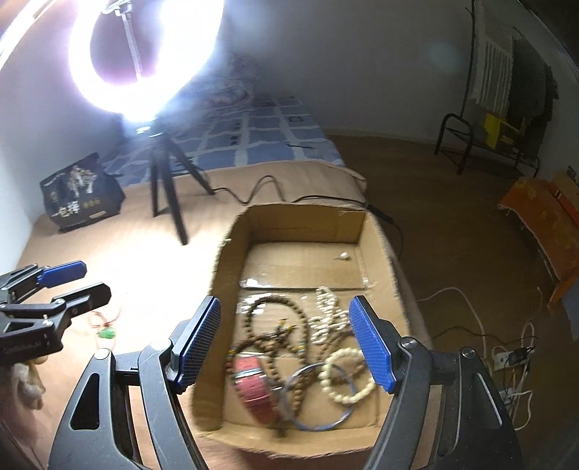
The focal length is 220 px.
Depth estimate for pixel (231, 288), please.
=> 24.2cm
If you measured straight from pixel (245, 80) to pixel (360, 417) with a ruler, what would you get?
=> 113.0cm
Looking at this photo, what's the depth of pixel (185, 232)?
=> 34.3cm
